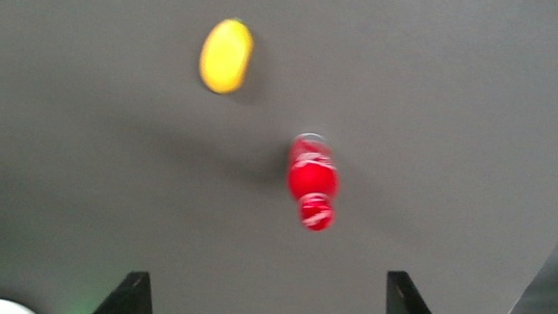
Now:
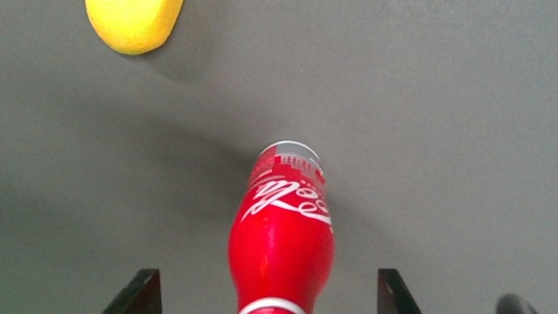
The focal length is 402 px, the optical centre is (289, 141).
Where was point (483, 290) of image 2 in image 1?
[425, 214]
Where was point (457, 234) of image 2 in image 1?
[407, 181]
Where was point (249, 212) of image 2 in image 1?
[298, 164]
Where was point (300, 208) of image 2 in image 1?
[319, 161]
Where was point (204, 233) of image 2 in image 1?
[262, 188]
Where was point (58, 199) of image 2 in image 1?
[178, 173]
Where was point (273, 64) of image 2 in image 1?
[297, 92]
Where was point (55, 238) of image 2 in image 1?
[176, 197]
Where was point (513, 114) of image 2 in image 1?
[431, 111]
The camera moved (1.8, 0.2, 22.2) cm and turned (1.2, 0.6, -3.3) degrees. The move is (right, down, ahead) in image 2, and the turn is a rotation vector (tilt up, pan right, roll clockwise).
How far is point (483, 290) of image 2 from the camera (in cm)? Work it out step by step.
Same point in image 1: (425, 214)
Lens distortion: small
With the camera's turn undone = (425, 214) rotated by (-1.2, -0.6, 3.3) degrees = (416, 230)
Parallax in x = 416 − 483 = -67 px
Pixels from centre = 416 − 289 = 127 px
Depth = (focal length × move right − pixels from centre × move ahead) ÷ parallax = (402 × 1.8 − 127 × 22.2) ÷ (-67) = (723.6 − 2819.4) ÷ (-67) = -2095.8 ÷ (-67) = 31.3 cm
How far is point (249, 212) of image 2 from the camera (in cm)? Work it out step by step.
Same point in image 1: (298, 164)
Lens distortion: small
With the camera's turn undone = (298, 164) rotated by (-1.2, -0.6, 3.3) degrees = (292, 173)
Parallax in x = 292 − 249 = 43 px
Pixels from centre = 292 − 289 = 3 px
Depth = (focal length × move right − pixels from centre × move ahead) ÷ parallax = (402 × 1.8 − 3 × 22.2) ÷ 43 = (723.6 − 66.6) ÷ 43 = 657 ÷ 43 = 15.3 cm
